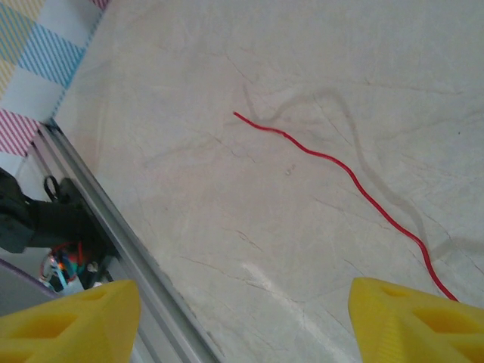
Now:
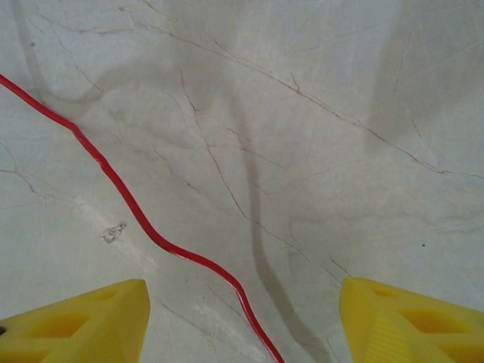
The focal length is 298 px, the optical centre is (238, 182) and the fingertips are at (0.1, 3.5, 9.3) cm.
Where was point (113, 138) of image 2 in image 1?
[286, 129]
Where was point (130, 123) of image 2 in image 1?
[293, 121]
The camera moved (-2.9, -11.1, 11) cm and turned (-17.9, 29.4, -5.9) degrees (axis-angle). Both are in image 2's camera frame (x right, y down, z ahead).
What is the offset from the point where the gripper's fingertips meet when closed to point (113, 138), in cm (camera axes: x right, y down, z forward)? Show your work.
In image 1: (286, 129)
Lens distortion: small
Corrected for the turn = (286, 129) rotated by (17.9, -29.4, 5.9) degrees = (135, 14)
Disparity in y = 14 - 138 = -124 px
Pixels from centre = 14 - 182 = -168 px
Depth = (focal length · move down - pixels from centre · move ahead) / disparity = (298 · (-11.1) - (-168) · 11) / (-124) = (-3307.8 - (-1848)) / (-124) = -1459.8 / (-124) = 11.8 cm
Right of the camera = (x - centre x) · depth / focal length = (113 - 238) · 11.8 / 298 = -4.9 cm
Down from the camera = (y - centre y) · depth / focal length = (138 - 182) · 11.8 / 298 = -1.7 cm
From the fingertips = (right, down, depth) - fingertips = (-4.9, -1.7, 11.8) - (0.1, 3.5, 9.3) = (-5.0, -5.2, 2.5) cm
Would closing now pinch that exact spot? no
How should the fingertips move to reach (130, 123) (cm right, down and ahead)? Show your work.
In image 1: (293, 121)
Lens distortion: small
Corrected for the turn = (293, 121) rotated by (17.9, -29.4, 5.9) degrees = (144, 6)
Disparity in y = 6 - 123 = -117 px
Pixels from centre = 6 - 182 = -176 px
Depth = (focal length · move down - pixels from centre · move ahead) / disparity = (298 · (-11.1) - (-176) · 11) / (-117) = (-3307.8 - (-1936)) / (-117) = -1371.8 / (-117) = 11.7 cm
Right of the camera = (x - centre x) · depth / focal length = (130 - 238) · 11.7 / 298 = -4.2 cm
Down from the camera = (y - centre y) · depth / focal length = (123 - 182) · 11.7 / 298 = -2.3 cm
From the fingertips = (right, down, depth) - fingertips = (-4.2, -2.3, 11.7) - (0.1, 3.5, 9.3) = (-4.3, -5.8, 2.4) cm
Would closing now pinch that exact spot? no
